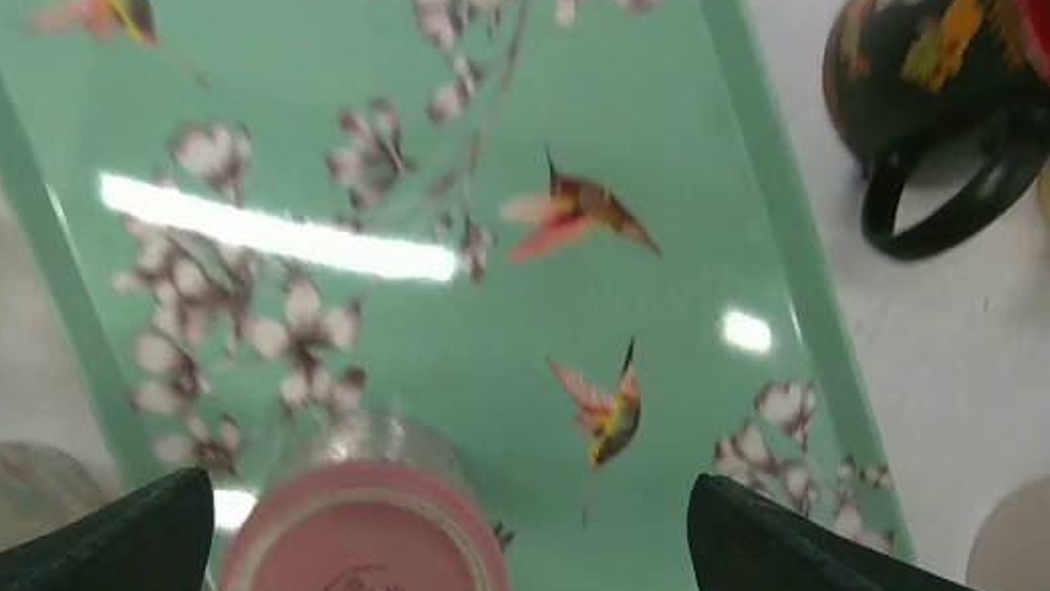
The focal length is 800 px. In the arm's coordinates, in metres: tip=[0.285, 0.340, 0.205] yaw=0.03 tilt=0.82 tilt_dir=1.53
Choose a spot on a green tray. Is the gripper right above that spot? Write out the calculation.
Green tray: at (265, 190)
Spot straight below the gripper: (418, 413)
Error right in the image ≈ -0.063 m
Error up in the image ≈ 0.092 m
Image right, in the arm's axes = (cos(yaw), sin(yaw)) = (cos(0.03), sin(0.03)) = (1.000, 0.030)
Image up, in the arm's axes = (-sin(yaw), cos(yaw)) = (-0.030, 1.000)
Move = error right × image right + error up × image up = -0.063 × (1.000, 0.030) + 0.092 × (-0.030, 1.000) = (-0.066, 0.090) m
Target = tip + move = (0.285, 0.340) + (-0.066, 0.090) = (0.219, 0.430) m
Distance to move = √((-0.066)² + 0.090²) = 0.112 m
Lined up (within 0.02 m)? 0.112 ≥ 0.02, so no
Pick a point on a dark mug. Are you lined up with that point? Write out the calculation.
Dark mug: at (982, 35)
Spot straight below the gripper: (418, 413)
Error right in the image ≈ 0.183 m
Error up in the image ≈ 0.133 m
Image right, in the arm's axes = (cos(yaw), sin(yaw)) = (cos(0.03), sin(0.03)) = (1.000, 0.030)
Image up, in the arm's axes = (-sin(yaw), cos(yaw)) = (-0.030, 1.000)
Move = error right × image right + error up × image up = 0.183 × (1.000, 0.030) + 0.133 × (-0.030, 1.000) = (0.179, 0.138) m
Target = tip + move = (0.285, 0.340) + (0.179, 0.138) = (0.464, 0.478) m
Distance to move = √(0.179² + 0.138²) = 0.226 m
Lined up (within 0.02 m)? 0.226 ≥ 0.02, so no
